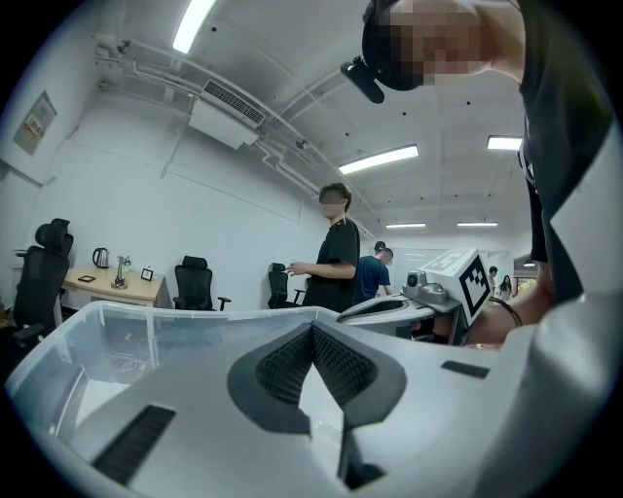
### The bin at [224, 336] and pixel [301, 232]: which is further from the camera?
pixel [301, 232]

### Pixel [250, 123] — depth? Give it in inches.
about 59.6 inches

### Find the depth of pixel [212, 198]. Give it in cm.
about 194.8 centimeters

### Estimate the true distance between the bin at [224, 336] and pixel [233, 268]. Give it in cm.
about 216.3 centimeters

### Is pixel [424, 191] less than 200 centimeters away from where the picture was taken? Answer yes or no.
no

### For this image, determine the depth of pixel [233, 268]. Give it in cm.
about 219.6 centimeters

